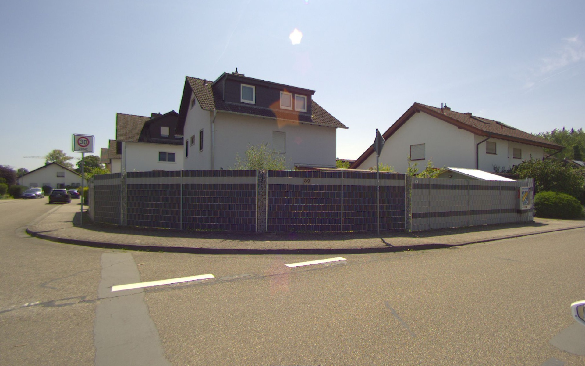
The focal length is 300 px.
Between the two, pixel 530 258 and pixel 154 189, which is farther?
pixel 154 189

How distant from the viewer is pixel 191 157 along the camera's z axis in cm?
2064

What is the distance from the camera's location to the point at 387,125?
2706 centimetres

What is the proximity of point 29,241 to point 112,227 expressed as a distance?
2040 mm

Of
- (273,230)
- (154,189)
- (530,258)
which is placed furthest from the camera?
(154,189)

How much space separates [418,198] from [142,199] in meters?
9.58

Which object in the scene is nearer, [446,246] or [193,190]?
[446,246]

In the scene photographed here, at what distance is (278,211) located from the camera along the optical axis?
9.25 metres

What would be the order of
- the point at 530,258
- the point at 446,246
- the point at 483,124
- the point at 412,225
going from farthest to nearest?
the point at 483,124 → the point at 412,225 → the point at 446,246 → the point at 530,258

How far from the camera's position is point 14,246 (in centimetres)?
731

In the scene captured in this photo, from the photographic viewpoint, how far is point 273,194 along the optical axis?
9.19 m

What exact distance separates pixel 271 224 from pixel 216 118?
10.1 meters

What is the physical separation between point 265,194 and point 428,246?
15.7 feet

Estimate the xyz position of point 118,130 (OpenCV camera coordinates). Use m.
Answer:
(-19.14, -5.70, 32.64)

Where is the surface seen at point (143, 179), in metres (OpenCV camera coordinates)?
(-5.12, -0.18, 10.15)

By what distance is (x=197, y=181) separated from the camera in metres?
9.51

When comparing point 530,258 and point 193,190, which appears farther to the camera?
point 193,190

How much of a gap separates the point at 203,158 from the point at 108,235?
9.71m

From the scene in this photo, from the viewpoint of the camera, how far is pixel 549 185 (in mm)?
18115

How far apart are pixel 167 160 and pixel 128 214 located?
25.8m

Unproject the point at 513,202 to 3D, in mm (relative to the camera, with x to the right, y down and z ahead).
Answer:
(10384, 794, 14229)

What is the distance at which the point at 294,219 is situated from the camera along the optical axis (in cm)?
923

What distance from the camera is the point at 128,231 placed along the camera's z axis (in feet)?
29.1
